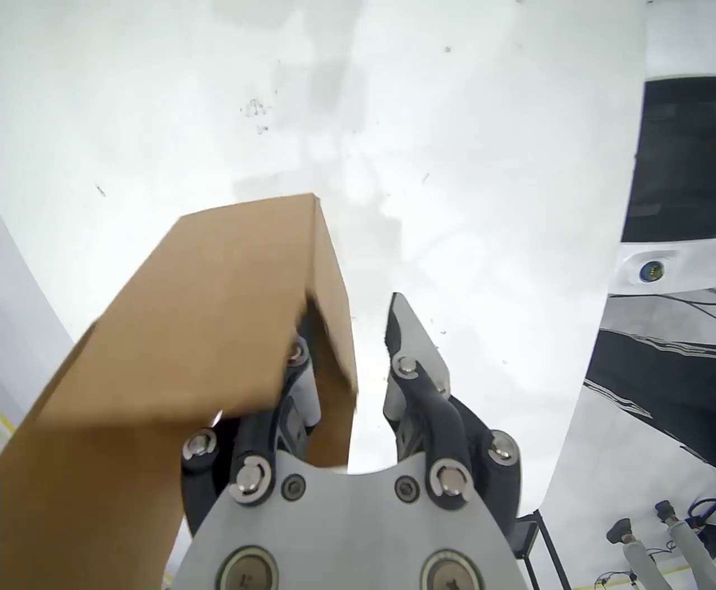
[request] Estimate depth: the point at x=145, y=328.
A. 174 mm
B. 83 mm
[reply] B
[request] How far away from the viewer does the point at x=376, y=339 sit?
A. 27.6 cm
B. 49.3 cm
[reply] A
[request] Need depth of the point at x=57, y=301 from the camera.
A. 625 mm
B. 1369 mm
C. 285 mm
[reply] C
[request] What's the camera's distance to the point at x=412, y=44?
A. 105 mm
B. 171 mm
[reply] B
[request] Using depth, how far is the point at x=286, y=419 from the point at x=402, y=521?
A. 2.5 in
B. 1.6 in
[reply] B
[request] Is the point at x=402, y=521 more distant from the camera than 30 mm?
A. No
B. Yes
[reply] B
